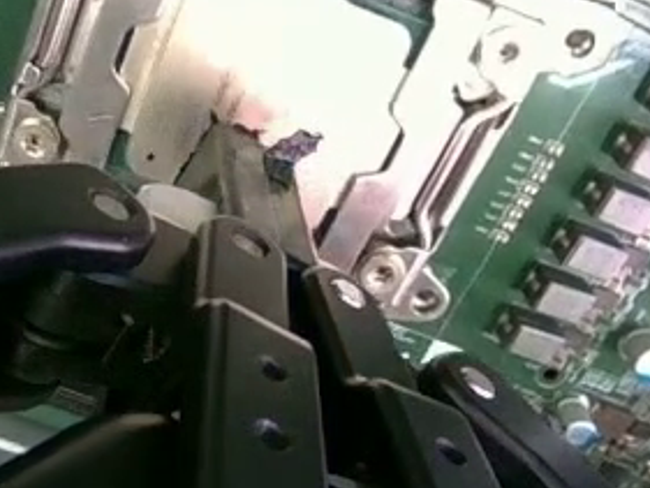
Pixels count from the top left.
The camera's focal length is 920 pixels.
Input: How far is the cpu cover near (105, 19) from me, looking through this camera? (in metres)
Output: 0.151
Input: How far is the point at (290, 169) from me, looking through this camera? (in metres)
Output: 0.162
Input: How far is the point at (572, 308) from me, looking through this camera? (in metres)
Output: 0.184
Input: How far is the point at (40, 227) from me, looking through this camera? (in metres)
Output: 0.098
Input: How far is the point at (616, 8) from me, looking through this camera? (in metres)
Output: 0.163
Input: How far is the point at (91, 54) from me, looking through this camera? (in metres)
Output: 0.154
